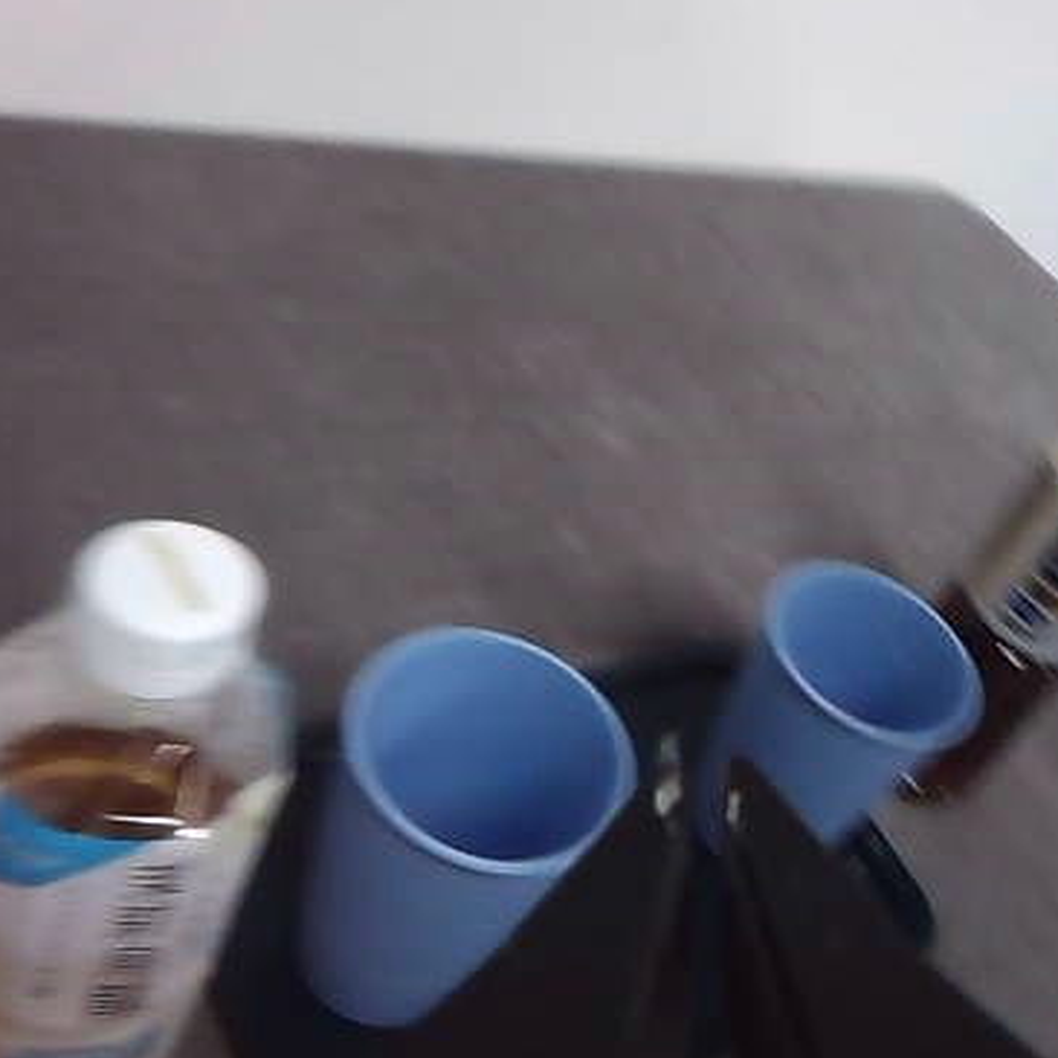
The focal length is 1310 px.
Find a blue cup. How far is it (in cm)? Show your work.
Pixel: (488, 760)
Edges: (299, 948), (560, 664)
Size in the image = √((560 - 299)² + (948 - 664)²) = 386 px
Real size ≈ 11.7 cm
Distance from the camera = focal length × real size / size in the image = 1310 × 11.7 / 386 = 39.7 cm
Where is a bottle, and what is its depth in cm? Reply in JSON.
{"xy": [120, 731], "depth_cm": 24.9}
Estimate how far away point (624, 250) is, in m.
0.870
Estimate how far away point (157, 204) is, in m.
0.697
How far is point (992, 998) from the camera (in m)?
0.533
